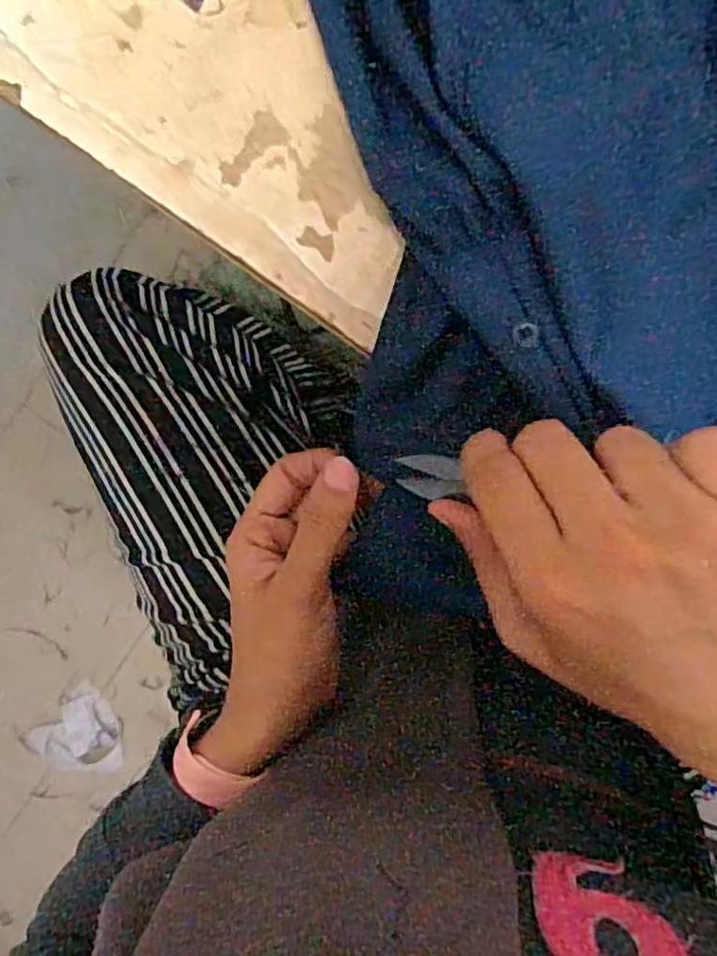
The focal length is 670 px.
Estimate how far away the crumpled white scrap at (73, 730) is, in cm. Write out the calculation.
Edge pixels: (31, 752), (98, 689)
Real size ~ 16.6 cm
Size in the image = sqrt((98 - 31)**2 + (752 - 689)**2) = 92 px
Depth = focal length * real size / size in the image = 670 * 16.6 / 92 = 120.9 cm
